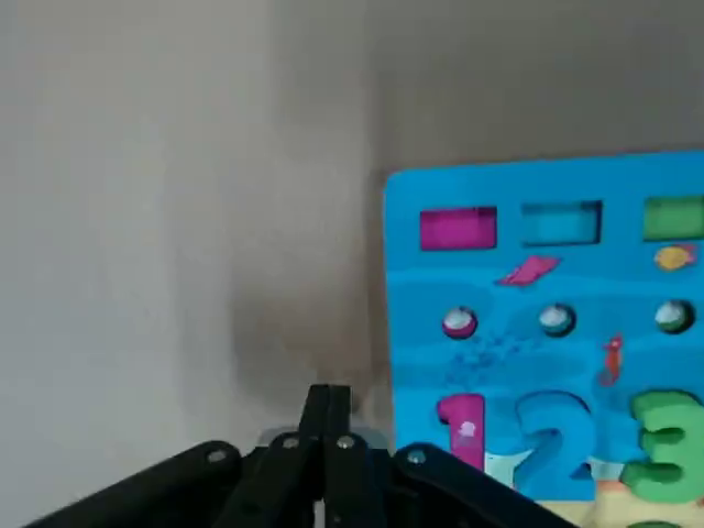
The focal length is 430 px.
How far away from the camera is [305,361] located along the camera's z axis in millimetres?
162

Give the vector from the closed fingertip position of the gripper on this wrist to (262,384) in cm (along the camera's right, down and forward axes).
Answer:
(-2.7, -0.6, 1.0)

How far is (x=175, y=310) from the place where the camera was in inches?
6.40

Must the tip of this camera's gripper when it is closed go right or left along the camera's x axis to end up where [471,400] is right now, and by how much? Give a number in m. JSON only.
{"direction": "right", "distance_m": 0.051}

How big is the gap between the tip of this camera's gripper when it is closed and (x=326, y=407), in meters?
0.03

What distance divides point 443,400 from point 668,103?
12.1cm

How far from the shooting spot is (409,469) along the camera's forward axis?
99 millimetres

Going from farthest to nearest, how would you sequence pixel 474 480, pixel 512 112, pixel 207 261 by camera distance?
1. pixel 207 261
2. pixel 512 112
3. pixel 474 480

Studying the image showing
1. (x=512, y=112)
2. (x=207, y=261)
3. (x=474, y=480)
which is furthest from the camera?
(x=207, y=261)

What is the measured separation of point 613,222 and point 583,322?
0.113 feet

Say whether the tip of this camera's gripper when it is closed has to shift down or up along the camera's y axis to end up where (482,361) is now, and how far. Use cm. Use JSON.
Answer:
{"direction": "up", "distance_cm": 1.8}

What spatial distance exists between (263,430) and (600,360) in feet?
0.42

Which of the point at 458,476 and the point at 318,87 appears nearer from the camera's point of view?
the point at 458,476

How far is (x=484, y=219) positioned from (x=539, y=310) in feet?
0.12

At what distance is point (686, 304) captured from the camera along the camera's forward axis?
14.1 centimetres

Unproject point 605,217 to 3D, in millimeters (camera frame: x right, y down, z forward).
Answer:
(81, -17, 137)

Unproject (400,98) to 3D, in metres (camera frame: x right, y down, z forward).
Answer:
(0.015, -0.056, 0.138)

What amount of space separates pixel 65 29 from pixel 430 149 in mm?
130

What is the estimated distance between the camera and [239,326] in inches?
6.35

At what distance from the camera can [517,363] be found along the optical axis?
0.490 ft

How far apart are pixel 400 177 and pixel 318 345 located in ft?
0.22

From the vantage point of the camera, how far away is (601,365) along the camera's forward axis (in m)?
0.15

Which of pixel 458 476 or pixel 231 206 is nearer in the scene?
pixel 458 476

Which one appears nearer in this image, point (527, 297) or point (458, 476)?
point (458, 476)

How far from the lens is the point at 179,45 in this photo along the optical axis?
141 mm

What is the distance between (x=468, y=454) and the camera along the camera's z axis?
0.16 m

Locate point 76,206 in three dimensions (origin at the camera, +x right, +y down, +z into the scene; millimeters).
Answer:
(-103, -24, 157)
